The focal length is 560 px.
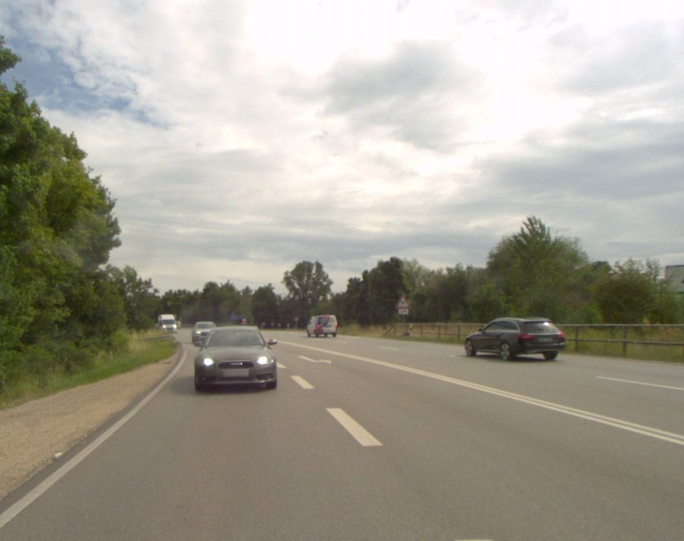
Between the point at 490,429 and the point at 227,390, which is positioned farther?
the point at 227,390

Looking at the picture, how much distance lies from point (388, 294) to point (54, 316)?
153 feet

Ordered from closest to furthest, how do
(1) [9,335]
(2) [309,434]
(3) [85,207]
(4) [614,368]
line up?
(2) [309,434], (1) [9,335], (4) [614,368], (3) [85,207]

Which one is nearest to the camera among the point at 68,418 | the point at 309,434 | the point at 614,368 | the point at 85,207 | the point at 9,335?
the point at 309,434

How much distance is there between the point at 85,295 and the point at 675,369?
65.4 feet

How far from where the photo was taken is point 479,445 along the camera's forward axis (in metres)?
7.39

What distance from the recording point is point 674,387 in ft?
43.1

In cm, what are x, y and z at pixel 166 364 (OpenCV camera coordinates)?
(-741, 392, 2238)

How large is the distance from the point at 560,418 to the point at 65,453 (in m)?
7.54

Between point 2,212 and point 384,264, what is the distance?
184 ft

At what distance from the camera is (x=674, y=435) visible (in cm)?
808

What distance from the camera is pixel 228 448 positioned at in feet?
23.2

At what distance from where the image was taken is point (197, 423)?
9.03 metres

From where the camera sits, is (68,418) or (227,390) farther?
(227,390)

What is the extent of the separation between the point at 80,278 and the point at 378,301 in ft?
148

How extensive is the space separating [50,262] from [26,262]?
2.74m

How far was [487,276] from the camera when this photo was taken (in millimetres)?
58134

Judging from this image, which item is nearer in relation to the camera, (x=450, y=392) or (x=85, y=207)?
(x=450, y=392)

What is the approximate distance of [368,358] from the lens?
75.0 ft

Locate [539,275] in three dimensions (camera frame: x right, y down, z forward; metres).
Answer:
(14.50, 0.63, 45.32)

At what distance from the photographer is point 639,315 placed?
3268cm

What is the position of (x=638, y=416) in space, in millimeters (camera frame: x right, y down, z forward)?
(4603, 2370, 9475)

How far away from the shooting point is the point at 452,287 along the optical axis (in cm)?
6963
